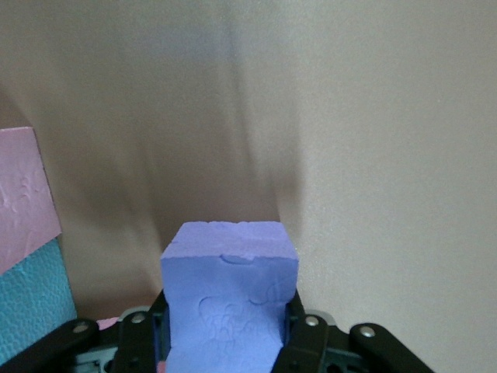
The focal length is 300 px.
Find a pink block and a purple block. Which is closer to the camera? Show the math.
Pink block: at (29, 223), depth ≈ 15.4 cm
Purple block: at (230, 272), depth ≈ 12.3 cm
Depths: 12.3 < 15.4
Answer: purple block
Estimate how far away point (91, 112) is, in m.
0.162
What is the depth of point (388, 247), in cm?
18.7
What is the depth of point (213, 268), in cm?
12.2
